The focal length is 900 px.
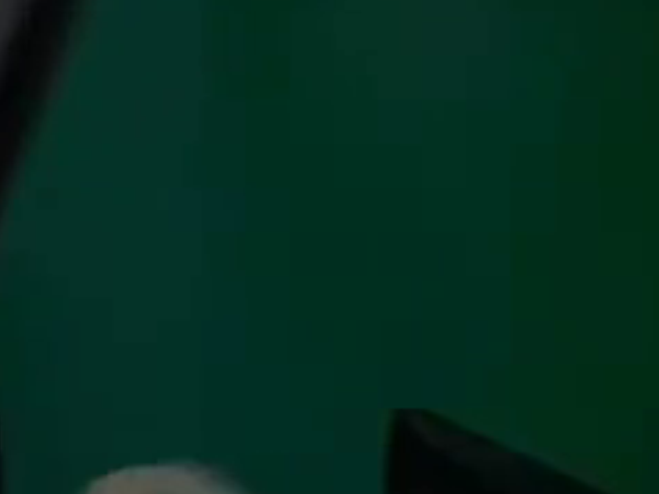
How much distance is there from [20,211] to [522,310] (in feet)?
0.392

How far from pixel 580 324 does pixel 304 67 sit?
0.323ft

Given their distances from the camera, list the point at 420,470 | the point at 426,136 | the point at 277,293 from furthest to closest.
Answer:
the point at 426,136
the point at 277,293
the point at 420,470

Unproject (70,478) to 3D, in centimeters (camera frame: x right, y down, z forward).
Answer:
(-5.1, 4.6, 17.1)

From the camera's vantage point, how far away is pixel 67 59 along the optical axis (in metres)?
0.254

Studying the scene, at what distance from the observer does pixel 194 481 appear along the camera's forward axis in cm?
14.5

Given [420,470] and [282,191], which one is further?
[282,191]

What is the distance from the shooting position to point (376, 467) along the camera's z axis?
171 mm

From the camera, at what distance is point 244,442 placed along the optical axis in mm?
175

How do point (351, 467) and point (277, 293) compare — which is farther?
point (277, 293)

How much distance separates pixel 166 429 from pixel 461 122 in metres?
0.102

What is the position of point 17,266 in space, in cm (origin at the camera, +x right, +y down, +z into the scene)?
(-7.5, 0.4, 20.7)

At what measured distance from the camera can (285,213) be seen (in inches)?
8.33

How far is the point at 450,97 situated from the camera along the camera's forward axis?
0.758 feet

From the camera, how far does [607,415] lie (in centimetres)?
17.7

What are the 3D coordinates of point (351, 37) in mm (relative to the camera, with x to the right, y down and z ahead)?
(4, -55, 248)

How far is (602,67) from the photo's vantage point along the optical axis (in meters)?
0.234

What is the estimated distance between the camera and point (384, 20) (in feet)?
0.827

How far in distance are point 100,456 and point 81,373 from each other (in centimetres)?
2.1

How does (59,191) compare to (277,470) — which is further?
(59,191)

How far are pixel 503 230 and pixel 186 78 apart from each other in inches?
3.70

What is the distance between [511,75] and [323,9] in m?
0.055

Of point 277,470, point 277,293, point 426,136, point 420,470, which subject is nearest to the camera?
point 420,470
